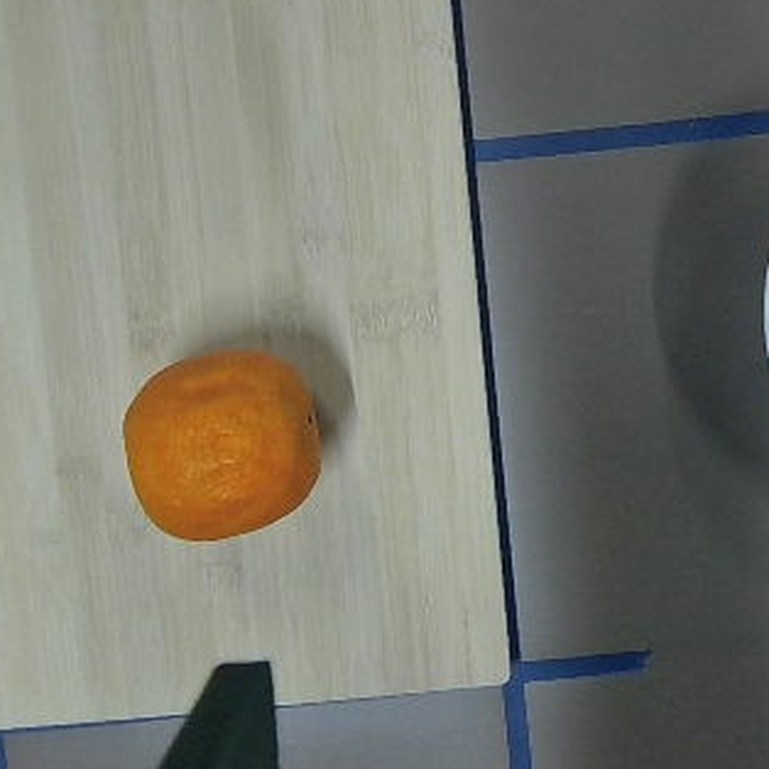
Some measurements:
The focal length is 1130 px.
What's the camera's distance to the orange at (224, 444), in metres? Its depth is about 0.43 m.
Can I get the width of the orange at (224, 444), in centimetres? I'd put it at 7 cm.
